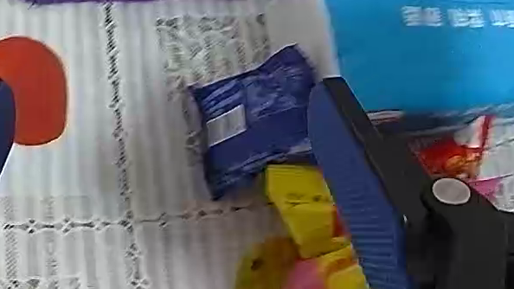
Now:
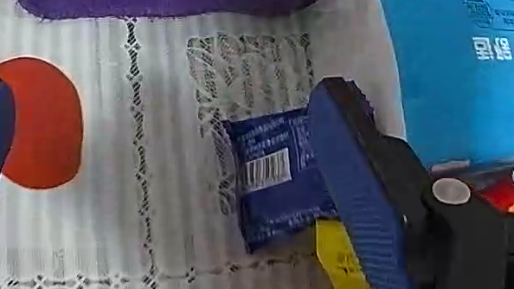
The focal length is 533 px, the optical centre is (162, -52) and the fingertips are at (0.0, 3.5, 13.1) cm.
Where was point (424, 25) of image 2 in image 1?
out of view
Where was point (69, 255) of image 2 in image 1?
[57, 202]
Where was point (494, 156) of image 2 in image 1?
[427, 110]
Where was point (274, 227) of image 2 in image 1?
[233, 174]
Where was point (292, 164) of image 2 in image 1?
[245, 118]
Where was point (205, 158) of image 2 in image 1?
[173, 118]
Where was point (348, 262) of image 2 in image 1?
[295, 198]
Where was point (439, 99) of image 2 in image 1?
[372, 61]
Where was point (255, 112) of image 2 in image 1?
[216, 79]
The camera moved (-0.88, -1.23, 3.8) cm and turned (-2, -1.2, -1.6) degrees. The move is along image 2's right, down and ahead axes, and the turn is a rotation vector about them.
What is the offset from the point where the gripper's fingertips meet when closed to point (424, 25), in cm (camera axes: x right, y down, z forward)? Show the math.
Same point in image 1: out of view, so can't triangulate
Depth ≈ 17.4 cm
Right of the camera ≈ 9.4 cm
Down from the camera ≈ 2.8 cm
From the fingertips = (right, down, depth) − fingertips = (9.4, 2.8, 17.4) − (0.0, 3.5, 13.1) = (9.4, -0.7, 4.3) cm
Is that point where the fingertips would close? no
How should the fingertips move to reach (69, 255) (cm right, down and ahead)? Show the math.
Same point in image 1: (57, 202)
Lens distortion: too large to triangulate
Depth ≈ 16.1 cm
Right of the camera ≈ -3.2 cm
Down from the camera ≈ 10.7 cm
From the fingertips = (right, down, depth) − fingertips = (-3.2, 10.7, 16.1) − (0.0, 3.5, 13.1) = (-3.2, 7.2, 3.0) cm
Is that point where the fingertips would close? no
